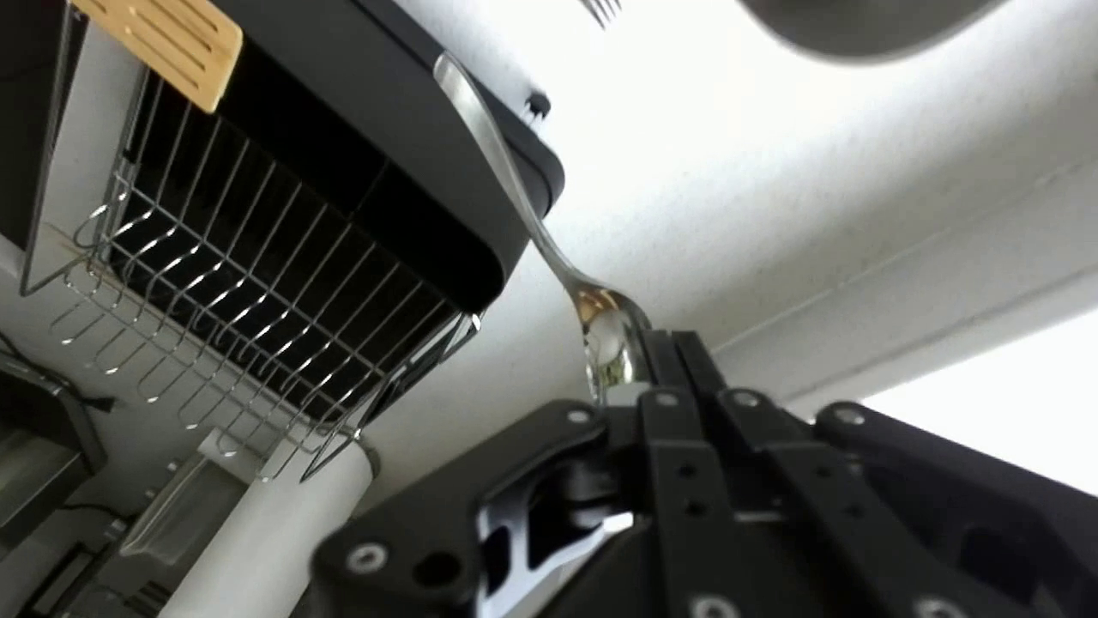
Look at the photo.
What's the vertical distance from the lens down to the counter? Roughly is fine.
49 centimeters
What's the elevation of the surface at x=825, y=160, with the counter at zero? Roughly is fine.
0 centimeters
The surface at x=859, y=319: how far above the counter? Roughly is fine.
6 centimeters
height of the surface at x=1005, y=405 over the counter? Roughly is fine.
16 centimeters
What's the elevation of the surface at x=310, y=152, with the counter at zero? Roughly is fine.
18 centimeters
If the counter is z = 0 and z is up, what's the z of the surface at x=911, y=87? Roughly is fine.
0 centimeters
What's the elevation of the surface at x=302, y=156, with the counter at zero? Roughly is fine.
18 centimeters
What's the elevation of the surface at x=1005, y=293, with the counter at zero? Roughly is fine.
10 centimeters
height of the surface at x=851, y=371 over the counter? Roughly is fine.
10 centimeters
